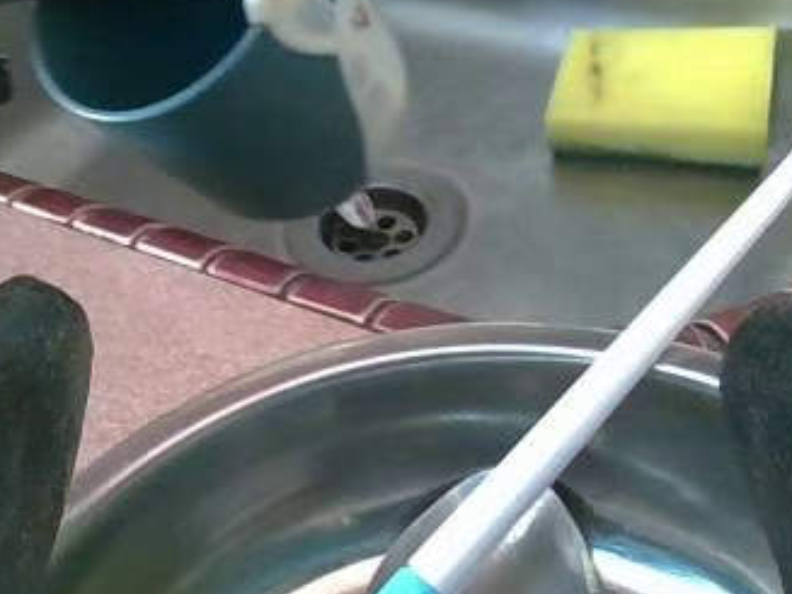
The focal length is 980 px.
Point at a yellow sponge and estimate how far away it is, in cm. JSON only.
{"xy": [669, 93], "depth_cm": 42.9}
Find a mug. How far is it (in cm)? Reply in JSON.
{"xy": [238, 56], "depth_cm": 22.8}
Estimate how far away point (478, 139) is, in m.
0.475
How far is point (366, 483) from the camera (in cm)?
14.4
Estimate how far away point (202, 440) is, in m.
0.142
